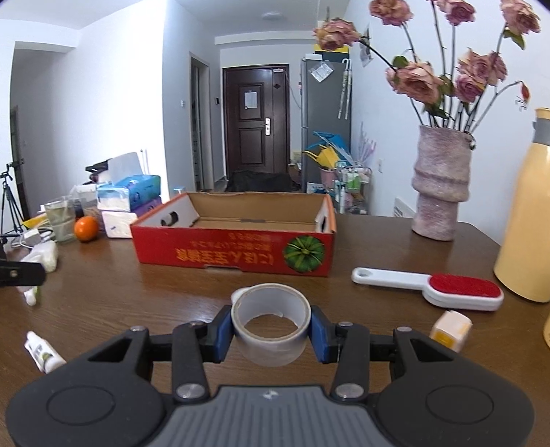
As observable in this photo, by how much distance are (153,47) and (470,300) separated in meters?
3.190

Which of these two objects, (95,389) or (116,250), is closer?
(95,389)

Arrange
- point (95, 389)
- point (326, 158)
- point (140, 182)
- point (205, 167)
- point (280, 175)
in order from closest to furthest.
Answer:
1. point (95, 389)
2. point (140, 182)
3. point (280, 175)
4. point (326, 158)
5. point (205, 167)

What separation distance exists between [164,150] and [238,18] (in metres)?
2.367

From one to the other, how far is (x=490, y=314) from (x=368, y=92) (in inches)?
85.85

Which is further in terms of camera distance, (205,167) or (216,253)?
(205,167)

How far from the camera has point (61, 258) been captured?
44.5 cm

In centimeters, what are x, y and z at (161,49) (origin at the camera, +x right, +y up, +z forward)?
(-117.3, 187.0, 223.4)

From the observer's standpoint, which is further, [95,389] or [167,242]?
[167,242]

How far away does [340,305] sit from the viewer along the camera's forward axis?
0.319 m

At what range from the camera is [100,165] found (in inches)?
21.86

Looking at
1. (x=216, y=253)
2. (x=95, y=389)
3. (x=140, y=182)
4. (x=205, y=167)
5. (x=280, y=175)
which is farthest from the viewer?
(x=205, y=167)

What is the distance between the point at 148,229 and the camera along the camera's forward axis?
39.6 cm

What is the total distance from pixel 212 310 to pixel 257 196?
0.323 meters

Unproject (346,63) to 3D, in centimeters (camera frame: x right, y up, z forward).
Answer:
(79.7, 182.5, 258.8)

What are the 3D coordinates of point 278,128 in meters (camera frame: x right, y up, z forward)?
(0.069, 1.673, 4.557)

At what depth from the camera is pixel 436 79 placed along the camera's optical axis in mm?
315

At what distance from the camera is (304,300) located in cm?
13.2

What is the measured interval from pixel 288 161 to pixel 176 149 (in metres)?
2.273

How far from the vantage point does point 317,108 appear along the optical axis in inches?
111.13

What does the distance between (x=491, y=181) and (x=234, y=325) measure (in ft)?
2.759

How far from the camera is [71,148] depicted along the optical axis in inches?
104.49

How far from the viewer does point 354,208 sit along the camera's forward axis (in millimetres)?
2081
